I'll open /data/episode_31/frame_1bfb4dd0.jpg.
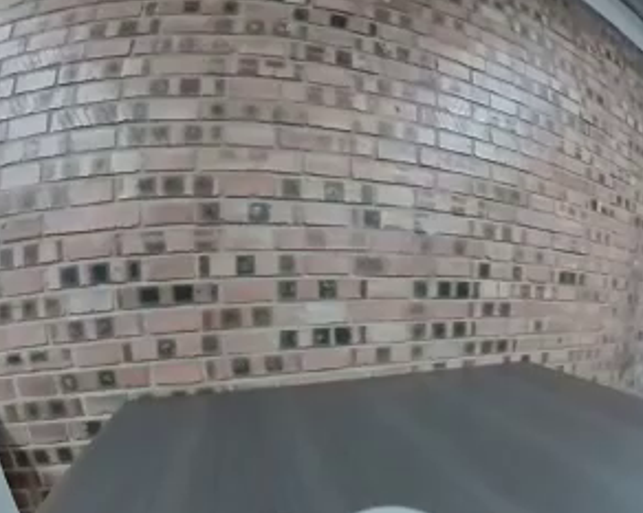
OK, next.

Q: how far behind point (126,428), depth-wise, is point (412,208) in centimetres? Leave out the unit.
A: 35.3
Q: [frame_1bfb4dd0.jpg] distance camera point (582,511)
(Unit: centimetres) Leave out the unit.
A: 22.2
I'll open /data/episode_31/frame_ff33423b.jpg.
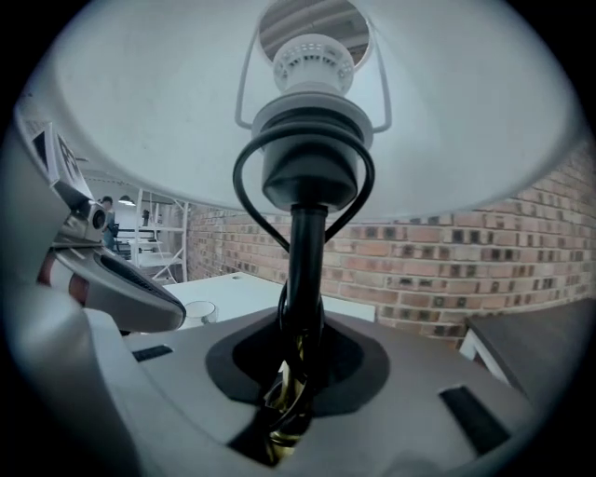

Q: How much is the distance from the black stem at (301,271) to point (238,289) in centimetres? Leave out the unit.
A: 65.5
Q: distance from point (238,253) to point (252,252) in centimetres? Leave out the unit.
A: 15.2
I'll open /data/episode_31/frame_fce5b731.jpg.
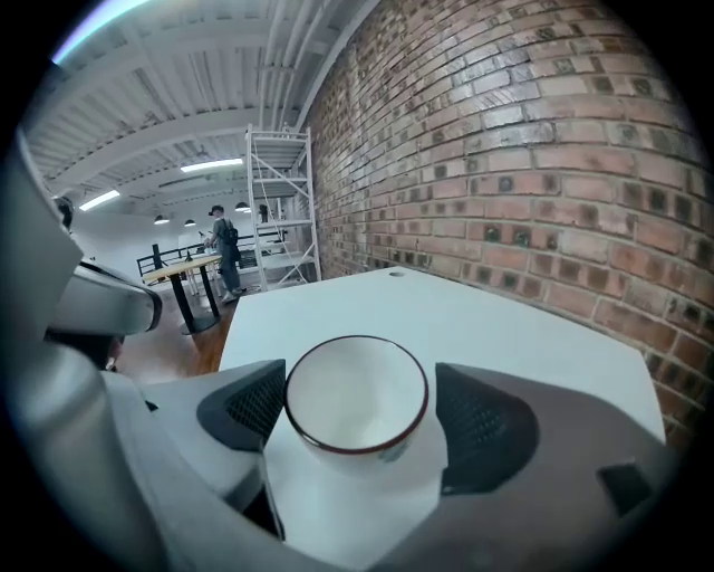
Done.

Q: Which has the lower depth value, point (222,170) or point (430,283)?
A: point (430,283)
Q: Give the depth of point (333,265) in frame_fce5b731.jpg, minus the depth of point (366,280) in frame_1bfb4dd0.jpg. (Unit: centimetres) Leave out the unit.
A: 63.0
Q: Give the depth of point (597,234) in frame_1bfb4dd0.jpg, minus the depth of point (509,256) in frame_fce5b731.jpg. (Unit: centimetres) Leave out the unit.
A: 74.2
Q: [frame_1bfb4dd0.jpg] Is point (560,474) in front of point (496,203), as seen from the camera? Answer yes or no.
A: Yes.
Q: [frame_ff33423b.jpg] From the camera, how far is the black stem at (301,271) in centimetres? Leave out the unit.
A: 7.5
